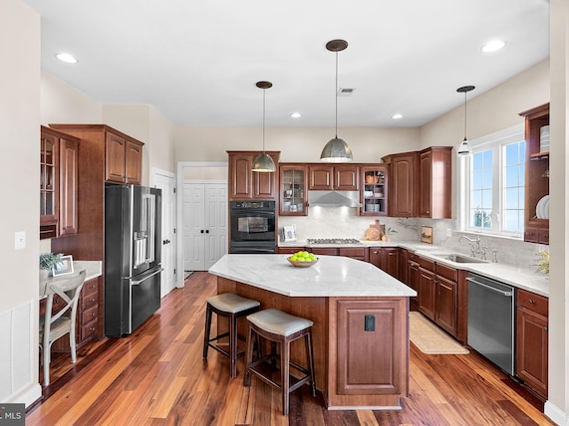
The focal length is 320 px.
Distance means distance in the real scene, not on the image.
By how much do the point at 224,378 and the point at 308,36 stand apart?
116 inches

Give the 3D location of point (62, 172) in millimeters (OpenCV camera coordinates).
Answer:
(-2213, -401, 3099)

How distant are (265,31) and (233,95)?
1538mm

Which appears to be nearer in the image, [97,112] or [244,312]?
[244,312]

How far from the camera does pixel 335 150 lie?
2896 mm

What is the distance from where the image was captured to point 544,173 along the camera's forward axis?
9.20 ft

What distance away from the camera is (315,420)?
2.15 meters

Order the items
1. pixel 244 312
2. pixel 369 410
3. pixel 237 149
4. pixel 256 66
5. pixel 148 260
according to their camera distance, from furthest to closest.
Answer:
1. pixel 237 149
2. pixel 148 260
3. pixel 256 66
4. pixel 244 312
5. pixel 369 410

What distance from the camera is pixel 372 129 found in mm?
5747

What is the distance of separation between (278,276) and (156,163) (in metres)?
3.03

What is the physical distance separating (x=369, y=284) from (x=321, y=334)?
0.53 meters

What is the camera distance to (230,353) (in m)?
2.68

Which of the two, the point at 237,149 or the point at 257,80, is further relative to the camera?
the point at 237,149

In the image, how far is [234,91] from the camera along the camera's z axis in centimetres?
390

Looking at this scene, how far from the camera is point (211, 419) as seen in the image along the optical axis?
2.14 m

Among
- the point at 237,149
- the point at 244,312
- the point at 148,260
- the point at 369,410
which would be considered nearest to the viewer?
the point at 369,410

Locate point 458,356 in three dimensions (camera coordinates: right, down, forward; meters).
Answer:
(1.70, 1.40, 3.16)

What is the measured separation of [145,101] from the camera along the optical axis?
14.1 ft

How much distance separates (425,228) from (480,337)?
8.42ft

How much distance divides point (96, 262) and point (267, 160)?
221cm

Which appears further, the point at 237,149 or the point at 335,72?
the point at 237,149

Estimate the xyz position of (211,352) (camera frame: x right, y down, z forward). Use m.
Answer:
(-0.73, 1.40, 3.15)

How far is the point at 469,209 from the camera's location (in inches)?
176
